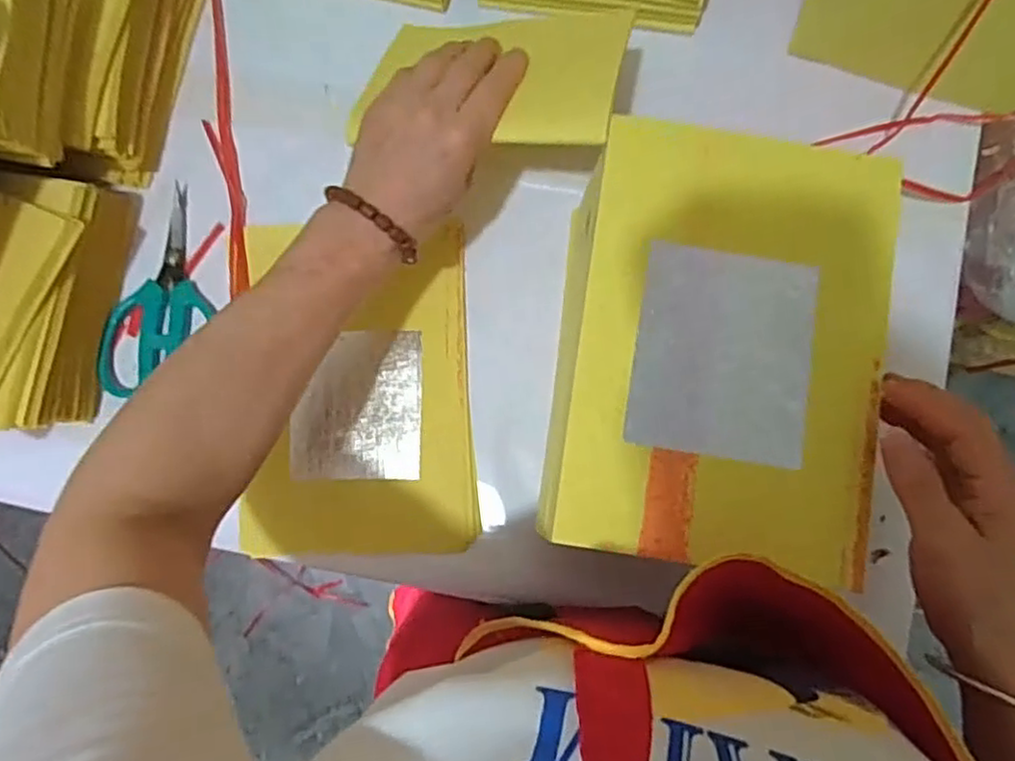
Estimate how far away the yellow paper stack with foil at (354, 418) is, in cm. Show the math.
Edge pixels: (451, 225), (451, 553)
Real span ≈ 22.6 cm
Apparent span = 553 − 225 = 328 px
Focal length ≈ 680 px
Depth = focal length × real span ÷ apparent span = 680 × 22.6 ÷ 328 = 46.9 cm
